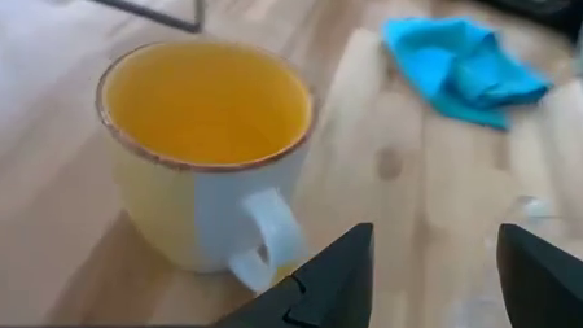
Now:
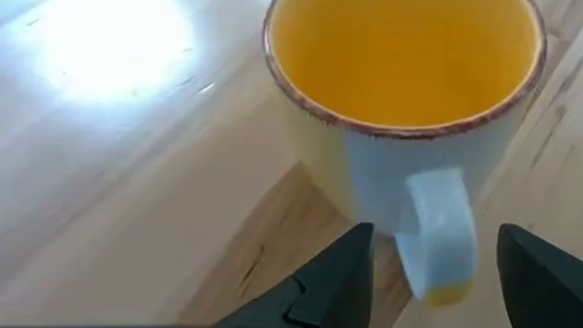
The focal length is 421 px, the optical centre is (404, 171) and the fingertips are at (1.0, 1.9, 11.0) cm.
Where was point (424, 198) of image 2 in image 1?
[260, 213]
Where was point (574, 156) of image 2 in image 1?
[346, 178]
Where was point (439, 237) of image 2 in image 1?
[279, 241]
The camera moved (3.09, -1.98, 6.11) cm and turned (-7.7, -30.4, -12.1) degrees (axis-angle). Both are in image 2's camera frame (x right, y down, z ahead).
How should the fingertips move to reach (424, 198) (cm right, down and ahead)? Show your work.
In image 1: (260, 213)
Lens distortion: small
Corrected for the turn = (260, 213) rotated by (7.7, 30.4, 12.1) degrees = (489, 148)
Parallax in x = 489 - 424 = 65 px
Pixels from centre = 489 - 404 = 85 px
Depth = (focal length * move right - pixels from centre * move ahead) / parallax = (421 * 3.09 - 85 * 6.11) / 65 = (1300.89 - 519.35) / 65 = 781.54 / 65 = 12.0 cm
Right of the camera = (x - centre x) * depth / focal length = (424 - 404) * 12.0 / 421 = 0.6 cm
Down from the camera = (y - centre y) * depth / focal length = (198 - 171) * 12.0 / 421 = 0.8 cm
Offset = (right, down, depth) - fingertips = (0.6, 0.8, 12.0) - (1.0, 1.9, 11.0) = (-0.4, -1.1, 1.0) cm
Between the fingers? maybe
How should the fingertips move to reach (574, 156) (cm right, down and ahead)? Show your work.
In image 1: (346, 178)
Lens distortion: small
Corrected for the turn = (346, 178) rotated by (7.7, 30.4, 12.1) degrees = (584, 131)
Parallax in y = 131 - 156 = -25 px
Pixels from centre = 131 - 171 = -40 px
Depth = (focal length * move down - pixels from centre * move ahead) / parallax = (421 * (-1.98) - (-40) * 6.11) / (-25) = (-833.58 - (-244.4)) / (-25) = -589.18 / (-25) = 23.6 cm
Right of the camera = (x - centre x) * depth / focal length = (574 - 404) * 23.6 / 421 = 9.5 cm
Down from the camera = (y - centre y) * depth / focal length = (156 - 171) * 23.6 / 421 = -0.8 cm
Offset = (right, down, depth) - fingertips = (9.5, -0.8, 23.6) - (1.0, 1.9, 11.0) = (8.5, -2.7, 12.6) cm
Between the fingers? no
